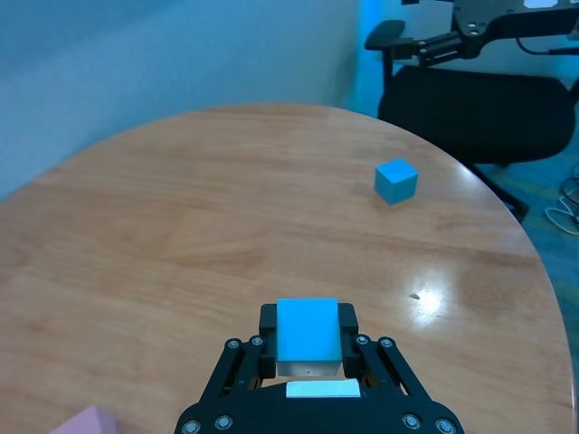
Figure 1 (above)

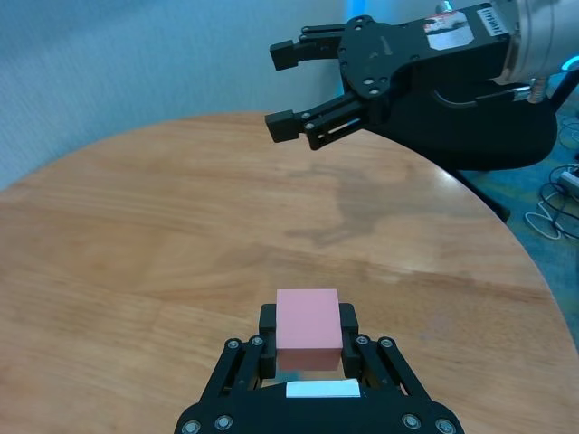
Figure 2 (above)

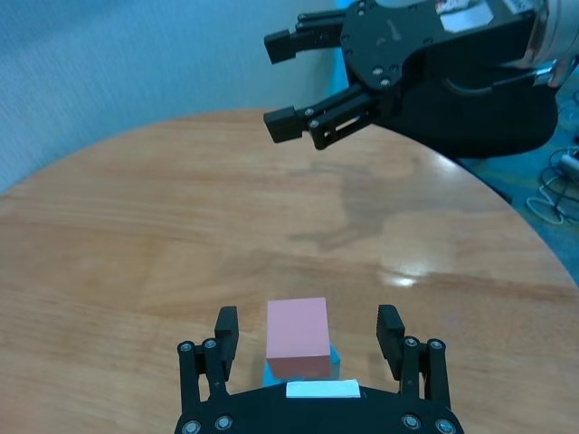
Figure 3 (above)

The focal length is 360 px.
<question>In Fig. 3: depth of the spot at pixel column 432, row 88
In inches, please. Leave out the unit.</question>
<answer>42.6</answer>
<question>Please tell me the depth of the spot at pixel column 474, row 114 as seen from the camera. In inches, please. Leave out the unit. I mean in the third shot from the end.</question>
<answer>40.5</answer>
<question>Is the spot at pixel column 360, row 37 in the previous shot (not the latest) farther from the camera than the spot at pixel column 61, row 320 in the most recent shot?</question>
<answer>No.</answer>
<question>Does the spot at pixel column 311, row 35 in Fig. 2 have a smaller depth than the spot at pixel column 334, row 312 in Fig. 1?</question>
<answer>No.</answer>
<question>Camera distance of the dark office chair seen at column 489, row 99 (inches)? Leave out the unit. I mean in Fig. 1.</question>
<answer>42.3</answer>
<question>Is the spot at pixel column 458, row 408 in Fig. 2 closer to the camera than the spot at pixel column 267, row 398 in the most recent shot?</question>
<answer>No.</answer>
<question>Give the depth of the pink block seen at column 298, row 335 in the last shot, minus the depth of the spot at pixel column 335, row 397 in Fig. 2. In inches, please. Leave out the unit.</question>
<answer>2.4</answer>
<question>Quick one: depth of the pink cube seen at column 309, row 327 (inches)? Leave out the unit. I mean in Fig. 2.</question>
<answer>6.3</answer>
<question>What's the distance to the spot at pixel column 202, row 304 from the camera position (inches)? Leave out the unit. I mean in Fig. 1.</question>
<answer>12.0</answer>
